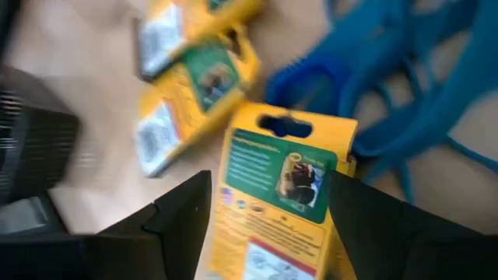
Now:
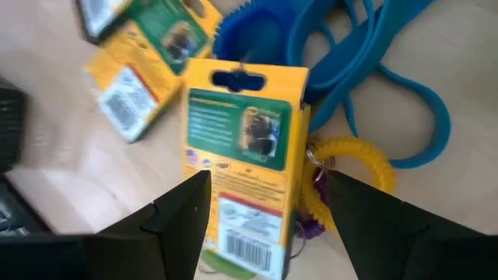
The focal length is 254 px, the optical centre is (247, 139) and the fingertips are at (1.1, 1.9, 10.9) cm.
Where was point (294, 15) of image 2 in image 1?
[350, 73]
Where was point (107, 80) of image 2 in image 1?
[146, 113]
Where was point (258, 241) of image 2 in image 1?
out of view
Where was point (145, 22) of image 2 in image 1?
[189, 62]
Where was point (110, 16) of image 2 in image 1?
[166, 58]
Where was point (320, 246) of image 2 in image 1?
out of view
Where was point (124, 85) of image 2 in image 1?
[157, 119]
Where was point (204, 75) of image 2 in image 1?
[251, 118]
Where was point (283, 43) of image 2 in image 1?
[336, 99]
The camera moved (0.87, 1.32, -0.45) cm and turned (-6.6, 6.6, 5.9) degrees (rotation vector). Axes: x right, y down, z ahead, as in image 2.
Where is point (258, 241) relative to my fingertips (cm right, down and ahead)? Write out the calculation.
Match in image 1: out of view, so can't triangulate
Estimated depth ≈ 12.2 cm
Right of the camera = (x − centre x) × depth ÷ focal length = (258 − 247) × 12.2 ÷ 254 = 0.5 cm
Down from the camera = (y − centre y) × depth ÷ focal length = (241 − 139) × 12.2 ÷ 254 = 4.9 cm
From the fingertips = (right, down, depth) − fingertips = (0.5, 4.9, 12.2) − (1.1, 1.9, 10.9) = (-0.6, 3.0, 1.3) cm
Between the fingers? no
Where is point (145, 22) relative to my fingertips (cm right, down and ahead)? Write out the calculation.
Match in image 1: (189, 62)
Lens distortion: too large to triangulate
Estimated depth ≈ 16.7 cm
Right of the camera = (x − centre x) × depth ÷ focal length = (145 − 247) × 16.7 ÷ 254 = -6.7 cm
Down from the camera = (y − centre y) × depth ÷ focal length = (22 − 139) × 16.7 ÷ 254 = -7.7 cm
From the fingertips = (right, down, depth) − fingertips = (-6.7, -7.7, 16.7) − (1.1, 1.9, 10.9) = (-7.8, -9.6, 5.8) cm
Between the fingers? no
